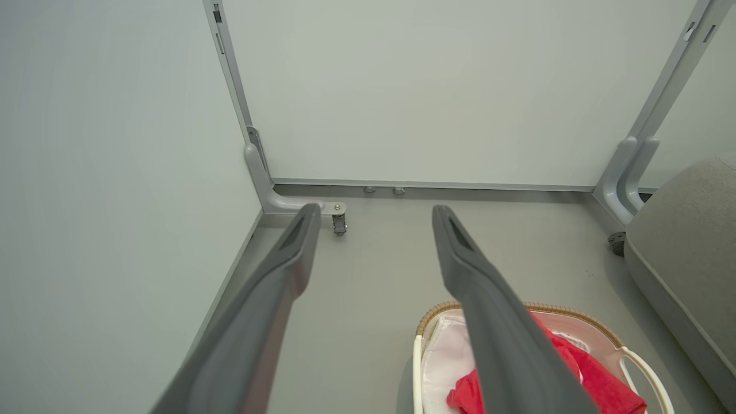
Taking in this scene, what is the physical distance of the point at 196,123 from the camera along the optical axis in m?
0.432

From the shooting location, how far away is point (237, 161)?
22.29 inches

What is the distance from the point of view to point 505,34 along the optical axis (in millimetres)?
553

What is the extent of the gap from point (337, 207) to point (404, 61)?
0.367 metres

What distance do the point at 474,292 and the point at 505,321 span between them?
0.039ft

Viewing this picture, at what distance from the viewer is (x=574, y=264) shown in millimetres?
659

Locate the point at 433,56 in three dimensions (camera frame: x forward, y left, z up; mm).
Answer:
(582, -136, 295)

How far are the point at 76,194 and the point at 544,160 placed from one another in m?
0.886

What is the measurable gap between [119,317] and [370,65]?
0.586 m

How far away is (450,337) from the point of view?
432 millimetres

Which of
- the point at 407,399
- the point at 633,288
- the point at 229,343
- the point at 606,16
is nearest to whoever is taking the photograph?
the point at 229,343

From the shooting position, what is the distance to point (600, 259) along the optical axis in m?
0.670

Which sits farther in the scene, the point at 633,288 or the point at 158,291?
the point at 633,288

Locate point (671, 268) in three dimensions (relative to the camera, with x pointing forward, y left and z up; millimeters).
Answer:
(471, -538, -125)

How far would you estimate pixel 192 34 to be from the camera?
16.08 inches

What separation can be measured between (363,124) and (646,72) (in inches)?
25.15

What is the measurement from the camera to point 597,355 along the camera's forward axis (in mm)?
396

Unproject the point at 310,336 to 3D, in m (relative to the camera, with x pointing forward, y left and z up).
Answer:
(0.534, 0.111, -0.266)

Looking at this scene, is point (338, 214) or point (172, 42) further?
point (338, 214)

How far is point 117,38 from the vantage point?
0.286 m

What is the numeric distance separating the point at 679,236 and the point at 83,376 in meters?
0.860

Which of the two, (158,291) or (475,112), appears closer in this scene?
(158,291)

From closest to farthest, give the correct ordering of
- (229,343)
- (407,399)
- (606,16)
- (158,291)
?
(229,343), (158,291), (407,399), (606,16)
